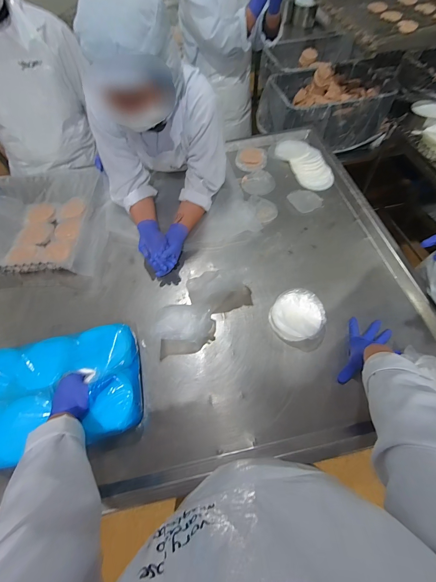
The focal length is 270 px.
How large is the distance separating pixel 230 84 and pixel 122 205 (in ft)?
3.118

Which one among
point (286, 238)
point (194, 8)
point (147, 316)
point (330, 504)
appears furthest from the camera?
point (194, 8)

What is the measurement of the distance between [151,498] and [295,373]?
404mm

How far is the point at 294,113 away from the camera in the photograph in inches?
46.68

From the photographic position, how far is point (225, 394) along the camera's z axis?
0.622 m

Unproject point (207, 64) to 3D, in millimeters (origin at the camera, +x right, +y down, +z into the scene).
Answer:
(-51, -1054, 1243)

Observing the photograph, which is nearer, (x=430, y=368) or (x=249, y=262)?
(x=430, y=368)

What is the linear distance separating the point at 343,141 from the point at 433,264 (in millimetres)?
874

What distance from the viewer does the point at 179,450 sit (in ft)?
1.902

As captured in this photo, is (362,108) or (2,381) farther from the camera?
(362,108)

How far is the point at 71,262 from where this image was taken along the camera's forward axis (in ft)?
2.572

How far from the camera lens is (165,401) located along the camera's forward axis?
63.4 cm

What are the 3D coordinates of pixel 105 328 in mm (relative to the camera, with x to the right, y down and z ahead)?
(-281, 94, 664)

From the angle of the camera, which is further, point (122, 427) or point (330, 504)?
point (122, 427)

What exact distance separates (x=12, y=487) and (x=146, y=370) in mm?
334

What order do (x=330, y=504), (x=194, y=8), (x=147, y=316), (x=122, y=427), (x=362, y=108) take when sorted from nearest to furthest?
(x=330, y=504) → (x=122, y=427) → (x=147, y=316) → (x=194, y=8) → (x=362, y=108)

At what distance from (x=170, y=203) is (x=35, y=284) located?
0.507 m

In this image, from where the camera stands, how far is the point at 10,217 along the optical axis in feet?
3.134

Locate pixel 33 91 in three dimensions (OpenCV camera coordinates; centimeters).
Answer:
(-62.8, -68.1, 91.0)

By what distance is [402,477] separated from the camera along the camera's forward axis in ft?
0.952

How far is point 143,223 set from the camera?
0.857 meters

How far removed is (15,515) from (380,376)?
555mm

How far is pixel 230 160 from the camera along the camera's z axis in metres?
1.065
